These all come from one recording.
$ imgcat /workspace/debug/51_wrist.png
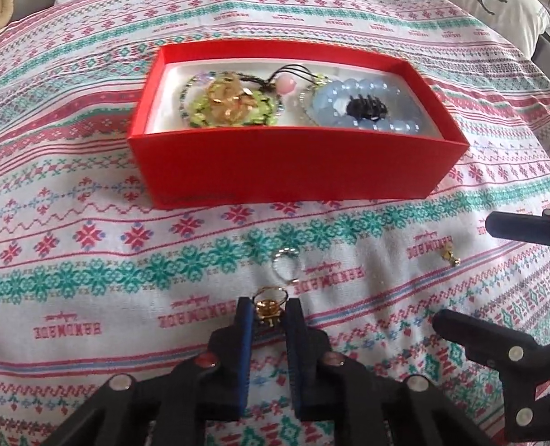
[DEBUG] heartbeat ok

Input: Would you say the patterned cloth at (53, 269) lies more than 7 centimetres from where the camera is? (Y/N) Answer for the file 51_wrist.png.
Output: Y.
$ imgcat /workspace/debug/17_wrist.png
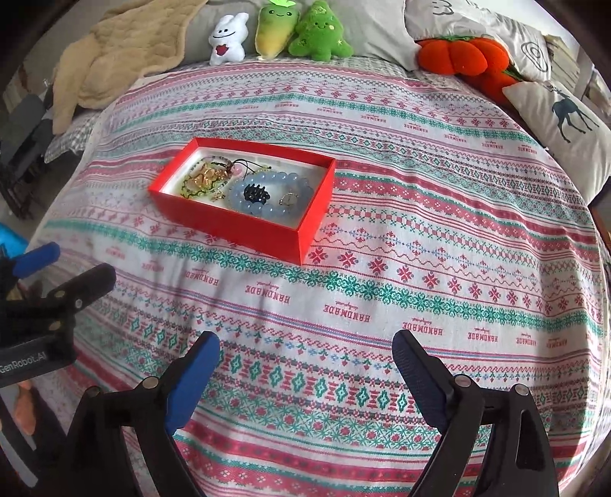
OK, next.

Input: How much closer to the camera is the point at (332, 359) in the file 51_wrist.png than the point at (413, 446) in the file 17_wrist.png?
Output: 6.3 centimetres.
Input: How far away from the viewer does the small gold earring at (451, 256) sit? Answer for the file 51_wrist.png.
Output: Approx. 15.2 centimetres.
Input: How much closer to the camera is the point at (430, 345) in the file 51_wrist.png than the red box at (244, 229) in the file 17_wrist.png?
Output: 7.1 centimetres.
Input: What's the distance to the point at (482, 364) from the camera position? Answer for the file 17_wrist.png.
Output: Approx. 16.4 centimetres.
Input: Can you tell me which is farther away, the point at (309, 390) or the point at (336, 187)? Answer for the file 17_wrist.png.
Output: The point at (336, 187).
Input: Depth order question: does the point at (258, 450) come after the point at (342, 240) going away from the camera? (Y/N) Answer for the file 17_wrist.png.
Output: N.
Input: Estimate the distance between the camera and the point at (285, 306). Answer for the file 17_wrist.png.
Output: Approx. 20.0 centimetres.
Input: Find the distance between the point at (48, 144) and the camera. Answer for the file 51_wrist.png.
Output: Approx. 14.5 centimetres.
